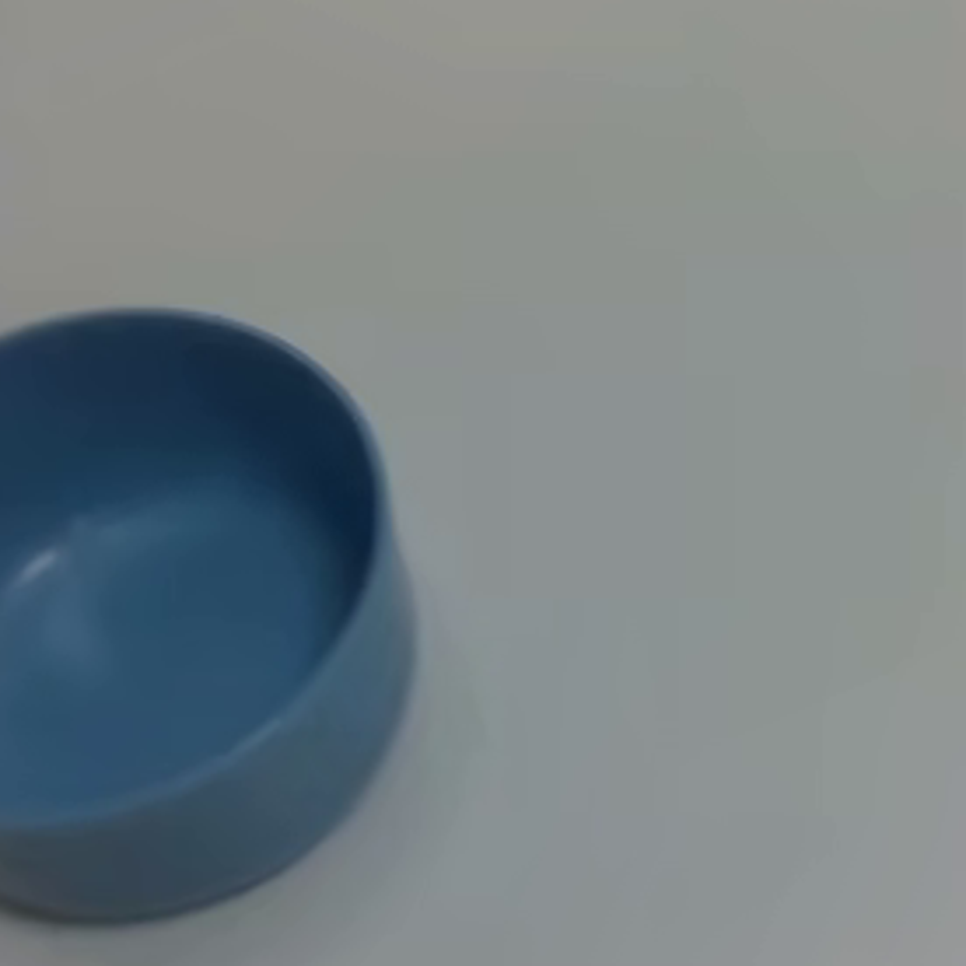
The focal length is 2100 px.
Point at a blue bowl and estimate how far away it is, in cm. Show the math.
Position in the image: (92, 614)
Opposite edges: (1, 336), (192, 907)
Size in the image = sqrt((192 - 1)^2 + (907 - 336)^2) = 602 px
True size: about 11.3 cm
Distance from the camera = focal length * true size / size in the image = 2100 * 11.3 / 602 = 39.4 cm
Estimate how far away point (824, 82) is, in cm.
50.2
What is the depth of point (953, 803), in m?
0.37
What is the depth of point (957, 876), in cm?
36.4
